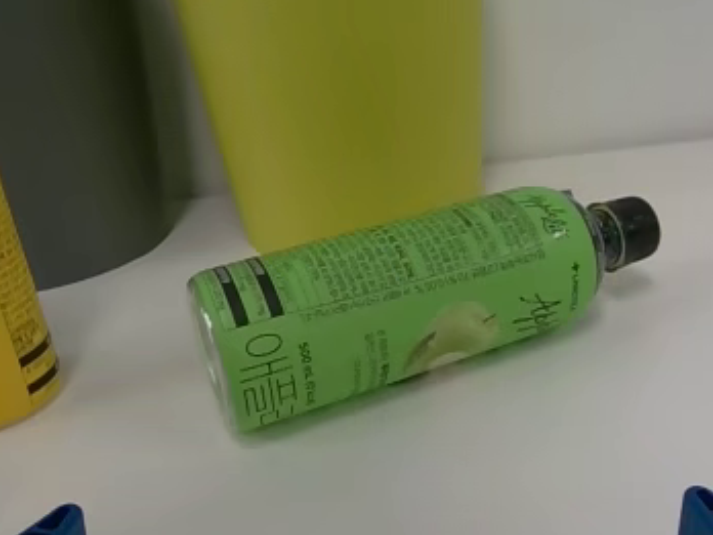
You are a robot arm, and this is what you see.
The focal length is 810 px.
Before I do anything, I need to know how wide the green bottle @ (410,306) is. Use m. Just the number.
Answer:
0.061
ok so the green bottle @ (410,306) and the gray bin @ (17,78), which one is further away from the camera in this shot
Answer:
gray bin
What's the 3D distance the light green bin @ (337,19) to the green bottle @ (410,306) in m? Just the number.
Answer:
0.183
Estimate the distance between the camera and the light green bin @ (337,19). Use m. Just the number.
Answer:
0.411
